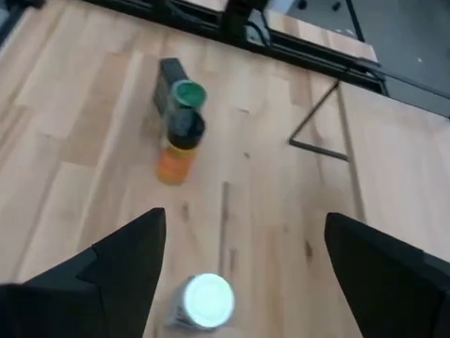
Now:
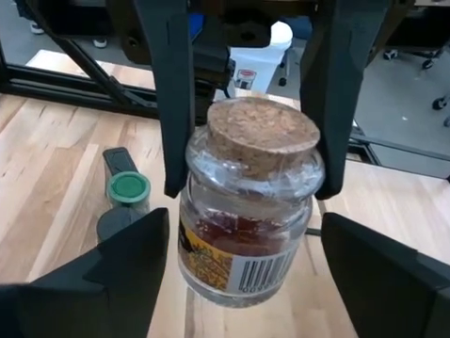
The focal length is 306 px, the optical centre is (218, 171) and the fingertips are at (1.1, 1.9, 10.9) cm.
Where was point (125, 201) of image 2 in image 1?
[188, 105]
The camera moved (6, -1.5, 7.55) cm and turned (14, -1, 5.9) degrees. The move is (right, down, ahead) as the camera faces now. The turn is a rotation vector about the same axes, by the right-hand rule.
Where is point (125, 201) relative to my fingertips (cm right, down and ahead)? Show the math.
In image 1: (188, 105)
Lens distortion: small
Without the rotation = (188, 105) rotated by (-14, 1, -5.9) degrees = (191, 184)
Disparity in x = 191 − 125 = 66 px
Pixels from centre = 191 − 218 = -27 px
Depth = (focal length × move right − pixels from centre × move ahead) ÷ disparity = (306 × 6 − (-27) × 7.55) ÷ 66 = (1836 − (-203.85)) ÷ 66 = 2039.85 ÷ 66 = 30.9 cm
Right of the camera = (x − centre x) × depth ÷ focal length = (125 − 218) × 30.9 ÷ 306 = -9.4 cm
Down from the camera = (y − centre y) × depth ÷ focal length = (201 − 171) × 30.9 ÷ 306 = 3.0 cm
From the fingertips = (right, down, depth) − fingertips = (-9.4, 3.0, 30.9) − (1.1, 1.9, 10.9) = (-10.5, 1.1, 20.0) cm
Between the fingers? no
